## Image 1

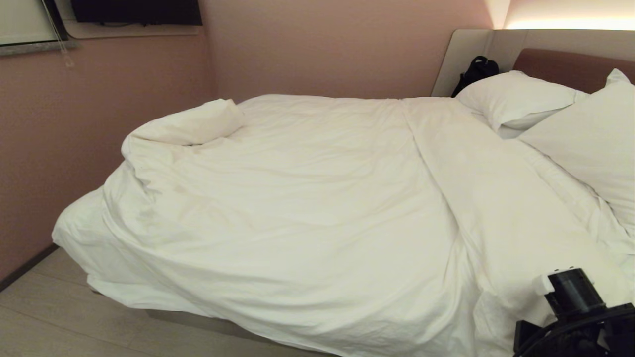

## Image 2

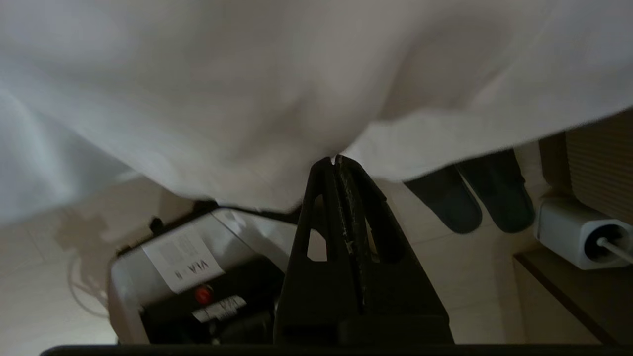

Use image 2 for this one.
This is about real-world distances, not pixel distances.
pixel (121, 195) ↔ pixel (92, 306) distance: 44.2 cm
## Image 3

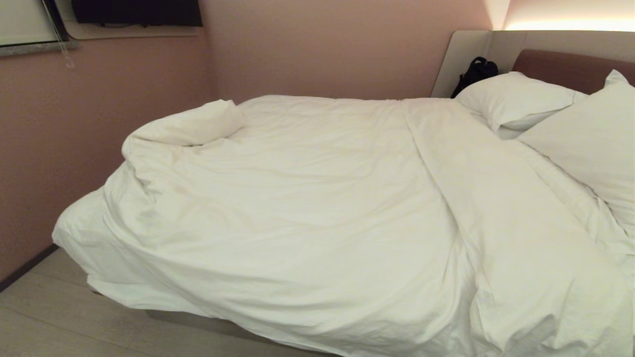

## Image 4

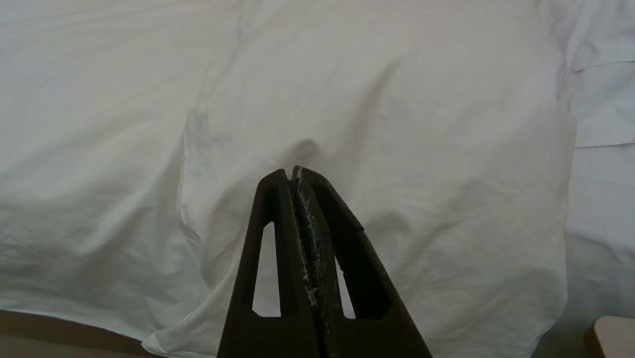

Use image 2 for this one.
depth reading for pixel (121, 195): 88.4 cm
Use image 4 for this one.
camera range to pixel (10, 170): 38.3 cm
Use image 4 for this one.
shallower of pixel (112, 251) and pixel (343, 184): Pixel (343, 184)
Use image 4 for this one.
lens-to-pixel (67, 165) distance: 38.6 cm
